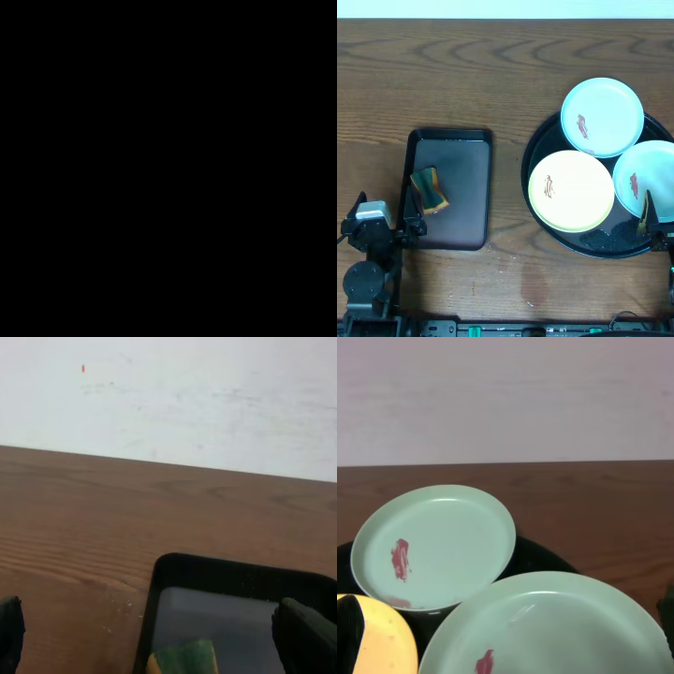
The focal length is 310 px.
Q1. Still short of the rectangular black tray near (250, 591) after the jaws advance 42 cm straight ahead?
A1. no

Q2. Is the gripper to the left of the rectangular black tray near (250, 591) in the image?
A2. yes

